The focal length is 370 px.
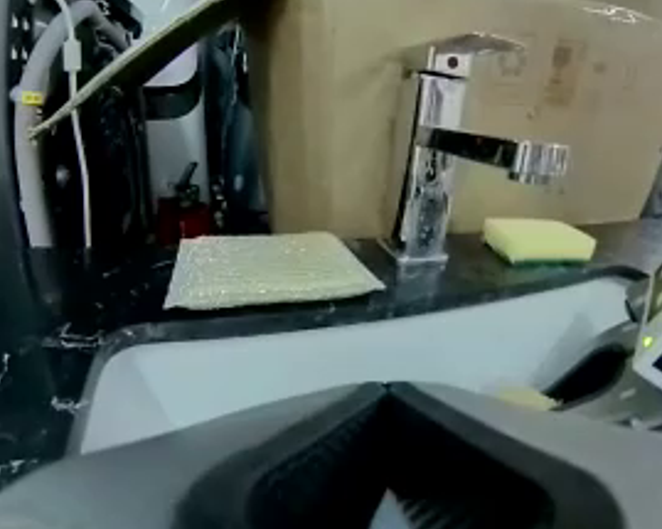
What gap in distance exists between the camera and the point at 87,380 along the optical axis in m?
0.159

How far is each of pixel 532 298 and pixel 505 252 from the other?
0.157 ft

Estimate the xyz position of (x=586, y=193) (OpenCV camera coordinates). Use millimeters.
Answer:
(322, -80, 397)

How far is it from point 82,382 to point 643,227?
0.641 metres

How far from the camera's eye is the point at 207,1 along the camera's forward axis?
211 millimetres

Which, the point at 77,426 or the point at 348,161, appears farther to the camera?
the point at 348,161

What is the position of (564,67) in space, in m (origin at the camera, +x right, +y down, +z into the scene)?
(0.229, -0.188, 0.286)

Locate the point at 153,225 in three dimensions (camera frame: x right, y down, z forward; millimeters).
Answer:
(-439, -86, 885)

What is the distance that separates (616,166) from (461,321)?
335 millimetres

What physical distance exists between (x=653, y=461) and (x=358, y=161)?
29.0cm

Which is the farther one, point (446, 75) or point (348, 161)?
point (348, 161)

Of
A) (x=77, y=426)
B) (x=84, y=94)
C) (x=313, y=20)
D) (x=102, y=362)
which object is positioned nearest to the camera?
(x=77, y=426)

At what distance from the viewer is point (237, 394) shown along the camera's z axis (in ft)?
0.786

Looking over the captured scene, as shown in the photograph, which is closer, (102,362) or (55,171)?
(102,362)

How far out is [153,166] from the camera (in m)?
1.001

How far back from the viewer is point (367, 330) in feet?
0.826

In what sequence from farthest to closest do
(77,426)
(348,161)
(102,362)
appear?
(348,161)
(102,362)
(77,426)

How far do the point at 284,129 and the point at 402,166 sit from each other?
119mm

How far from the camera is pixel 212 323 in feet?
0.698

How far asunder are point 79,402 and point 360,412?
4.98 inches

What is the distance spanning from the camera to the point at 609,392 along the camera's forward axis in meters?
0.191

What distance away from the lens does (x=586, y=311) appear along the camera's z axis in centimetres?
31.4

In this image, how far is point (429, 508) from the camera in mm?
95
